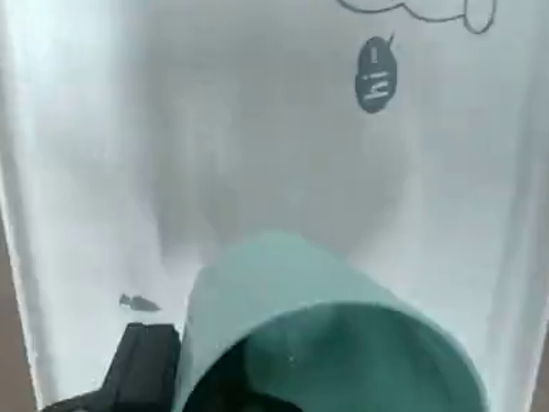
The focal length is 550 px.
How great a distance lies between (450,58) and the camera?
0.693 feet

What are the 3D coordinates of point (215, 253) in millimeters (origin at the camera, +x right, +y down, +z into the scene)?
(-25, 19, 225)

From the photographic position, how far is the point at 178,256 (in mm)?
223

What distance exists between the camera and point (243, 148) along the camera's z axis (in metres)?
0.21

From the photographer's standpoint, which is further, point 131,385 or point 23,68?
point 23,68

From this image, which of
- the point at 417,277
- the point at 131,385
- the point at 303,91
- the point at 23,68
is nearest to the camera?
the point at 131,385

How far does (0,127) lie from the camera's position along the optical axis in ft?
0.62

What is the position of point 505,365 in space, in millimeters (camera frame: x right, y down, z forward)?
(107, 75, 271)

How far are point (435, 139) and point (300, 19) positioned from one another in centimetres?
7.3

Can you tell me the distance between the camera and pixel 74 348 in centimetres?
23.1

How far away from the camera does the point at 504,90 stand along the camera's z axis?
8.64 inches

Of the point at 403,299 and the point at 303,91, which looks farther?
the point at 403,299

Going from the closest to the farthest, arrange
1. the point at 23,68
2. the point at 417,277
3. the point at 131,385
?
the point at 131,385
the point at 23,68
the point at 417,277

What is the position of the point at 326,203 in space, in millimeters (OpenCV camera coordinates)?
(20, -1, 225)

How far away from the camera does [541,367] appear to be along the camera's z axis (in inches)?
10.96

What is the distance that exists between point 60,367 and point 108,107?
11.8 cm

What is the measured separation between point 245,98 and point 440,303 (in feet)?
0.42

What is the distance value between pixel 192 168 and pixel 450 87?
10.3 centimetres

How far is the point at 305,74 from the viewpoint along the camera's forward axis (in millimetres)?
204

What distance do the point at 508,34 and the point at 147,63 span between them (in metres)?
0.14

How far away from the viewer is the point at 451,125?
0.727ft

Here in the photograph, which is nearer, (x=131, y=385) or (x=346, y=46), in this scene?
(x=131, y=385)

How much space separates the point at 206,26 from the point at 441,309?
0.523 feet
